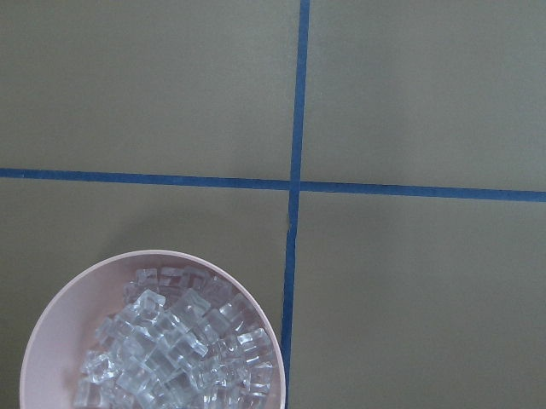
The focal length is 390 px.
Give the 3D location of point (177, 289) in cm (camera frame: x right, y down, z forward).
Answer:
(-8.4, 7.5, 34.4)

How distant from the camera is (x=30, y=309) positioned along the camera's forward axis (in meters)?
0.41

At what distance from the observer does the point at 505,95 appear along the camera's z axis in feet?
1.31

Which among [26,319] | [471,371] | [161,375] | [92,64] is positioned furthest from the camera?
[92,64]

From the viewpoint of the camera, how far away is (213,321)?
334 mm

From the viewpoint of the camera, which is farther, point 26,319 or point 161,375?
point 26,319

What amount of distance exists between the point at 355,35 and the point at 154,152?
0.806 feet

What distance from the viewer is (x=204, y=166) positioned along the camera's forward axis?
0.41 metres

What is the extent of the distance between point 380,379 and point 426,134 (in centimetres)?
24.6

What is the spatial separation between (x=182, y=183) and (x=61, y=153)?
0.14 m

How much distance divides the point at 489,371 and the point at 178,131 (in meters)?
0.39

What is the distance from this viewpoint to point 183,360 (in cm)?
32.9

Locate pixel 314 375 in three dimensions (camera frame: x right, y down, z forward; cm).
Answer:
(3.9, 16.7, 38.1)

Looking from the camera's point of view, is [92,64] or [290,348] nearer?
[290,348]

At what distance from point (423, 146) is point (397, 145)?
0.03 metres

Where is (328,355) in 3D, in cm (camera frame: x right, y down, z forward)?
(5.2, 14.8, 38.2)

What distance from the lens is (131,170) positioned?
41.6cm

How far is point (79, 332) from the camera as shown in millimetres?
346

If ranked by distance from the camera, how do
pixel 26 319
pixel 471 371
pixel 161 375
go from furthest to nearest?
pixel 26 319 > pixel 471 371 > pixel 161 375

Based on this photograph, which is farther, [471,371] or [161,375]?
[471,371]

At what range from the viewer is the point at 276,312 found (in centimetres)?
39.0

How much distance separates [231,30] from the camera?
1.403 ft

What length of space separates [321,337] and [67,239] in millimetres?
279
